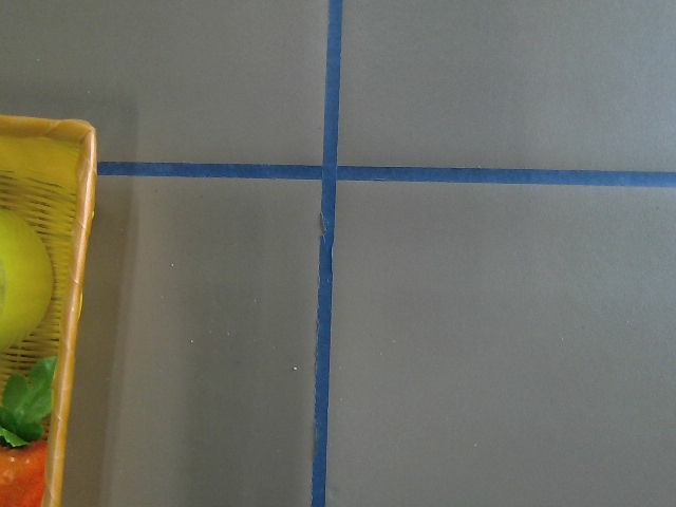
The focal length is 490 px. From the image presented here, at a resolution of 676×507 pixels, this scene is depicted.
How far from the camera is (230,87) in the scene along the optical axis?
0.35 m

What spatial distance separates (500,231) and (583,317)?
0.08 metres

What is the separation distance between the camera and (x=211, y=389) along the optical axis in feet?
1.16

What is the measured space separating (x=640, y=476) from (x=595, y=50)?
0.974 feet

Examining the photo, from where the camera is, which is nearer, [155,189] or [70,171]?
[70,171]

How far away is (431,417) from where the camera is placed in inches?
13.59

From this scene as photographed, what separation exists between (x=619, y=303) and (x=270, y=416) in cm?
25.7

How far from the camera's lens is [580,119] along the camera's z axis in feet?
1.11

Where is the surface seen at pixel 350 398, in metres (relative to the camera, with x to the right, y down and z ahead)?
(0.008, 0.105, 0.348)

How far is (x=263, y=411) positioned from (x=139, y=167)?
19.9cm

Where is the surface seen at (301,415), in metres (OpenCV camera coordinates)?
(-0.027, 0.118, 0.351)

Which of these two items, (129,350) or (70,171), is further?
(129,350)

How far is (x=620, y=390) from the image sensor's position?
1.105 feet

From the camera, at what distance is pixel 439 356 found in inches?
13.57

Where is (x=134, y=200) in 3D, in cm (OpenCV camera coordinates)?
(-15.0, -3.8, 35.7)

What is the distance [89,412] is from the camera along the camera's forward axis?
0.36 metres

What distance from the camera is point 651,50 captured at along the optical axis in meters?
0.33

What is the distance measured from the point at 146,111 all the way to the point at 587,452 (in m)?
0.40

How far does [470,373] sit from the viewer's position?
0.34m

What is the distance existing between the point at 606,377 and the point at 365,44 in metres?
0.29
